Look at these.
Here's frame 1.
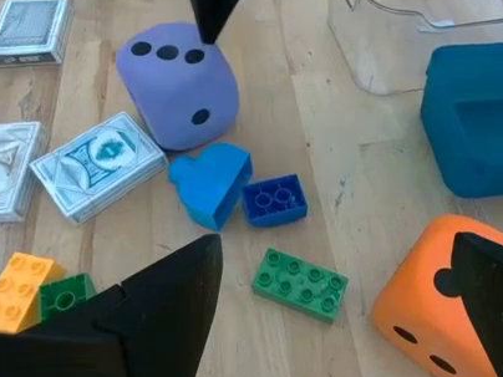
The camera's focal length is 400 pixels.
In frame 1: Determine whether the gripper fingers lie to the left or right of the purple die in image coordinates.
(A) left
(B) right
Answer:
B
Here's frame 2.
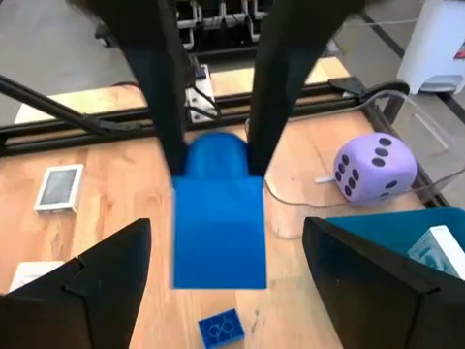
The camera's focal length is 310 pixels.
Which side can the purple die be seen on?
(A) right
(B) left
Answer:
A
